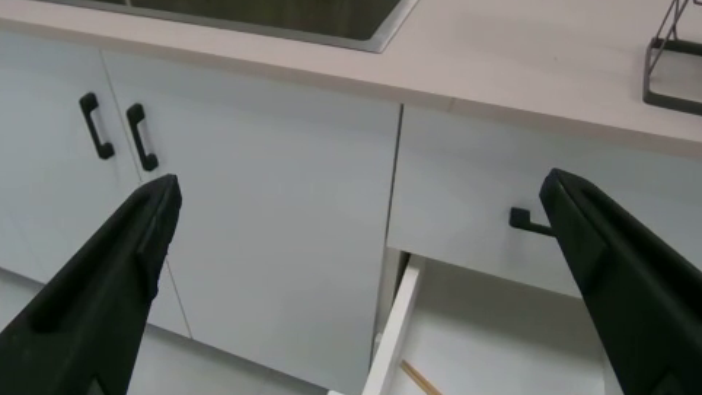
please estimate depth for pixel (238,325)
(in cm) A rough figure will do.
85 centimetres.
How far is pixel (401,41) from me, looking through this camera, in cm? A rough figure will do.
56 centimetres.
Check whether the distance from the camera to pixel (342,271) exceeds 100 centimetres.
No.
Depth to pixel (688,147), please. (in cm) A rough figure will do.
42 centimetres.
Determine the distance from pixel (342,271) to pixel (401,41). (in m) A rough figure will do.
0.32 metres.
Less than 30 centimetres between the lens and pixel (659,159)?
No.
